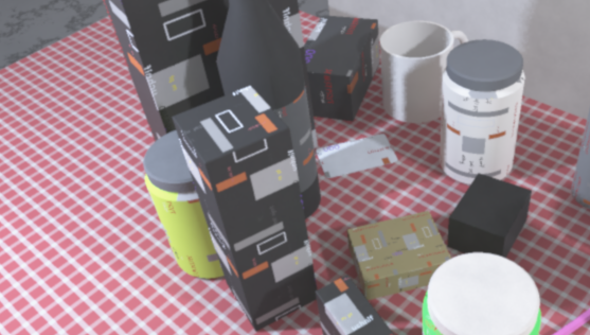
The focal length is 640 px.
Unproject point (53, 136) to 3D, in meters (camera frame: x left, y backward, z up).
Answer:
(0.312, -0.853, 0.040)

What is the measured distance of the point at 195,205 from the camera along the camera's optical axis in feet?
1.856

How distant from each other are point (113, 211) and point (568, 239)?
48.8 cm

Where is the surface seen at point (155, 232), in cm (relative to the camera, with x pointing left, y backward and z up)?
(15.0, -69.7, -7.0)

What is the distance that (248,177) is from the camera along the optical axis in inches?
18.68

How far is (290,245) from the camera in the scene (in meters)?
0.540

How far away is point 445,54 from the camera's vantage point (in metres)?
0.727

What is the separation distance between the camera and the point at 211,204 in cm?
50.0

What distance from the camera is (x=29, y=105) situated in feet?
3.002

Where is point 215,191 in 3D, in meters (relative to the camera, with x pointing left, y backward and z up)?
(0.057, -0.467, -0.017)

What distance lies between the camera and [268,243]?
525mm

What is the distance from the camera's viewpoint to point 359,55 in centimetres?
78.3

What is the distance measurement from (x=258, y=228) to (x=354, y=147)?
0.277 metres

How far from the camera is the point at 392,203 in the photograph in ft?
2.242
